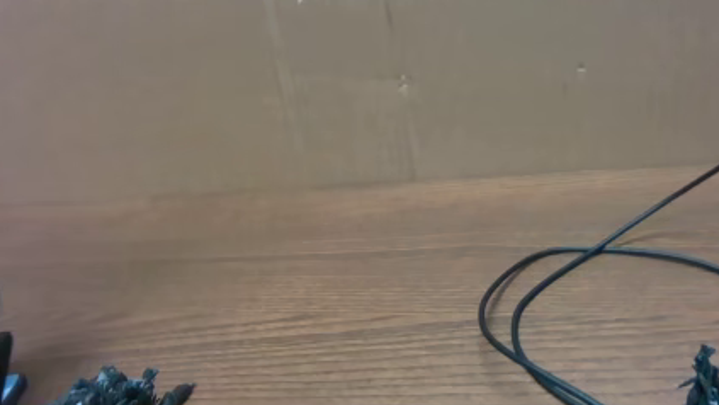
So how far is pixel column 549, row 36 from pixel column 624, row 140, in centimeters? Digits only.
14
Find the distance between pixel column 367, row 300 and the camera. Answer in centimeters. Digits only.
46
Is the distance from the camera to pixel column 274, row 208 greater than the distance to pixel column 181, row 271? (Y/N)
Y
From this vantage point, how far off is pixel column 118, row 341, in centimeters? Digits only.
48
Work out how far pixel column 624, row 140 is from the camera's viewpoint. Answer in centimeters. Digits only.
56
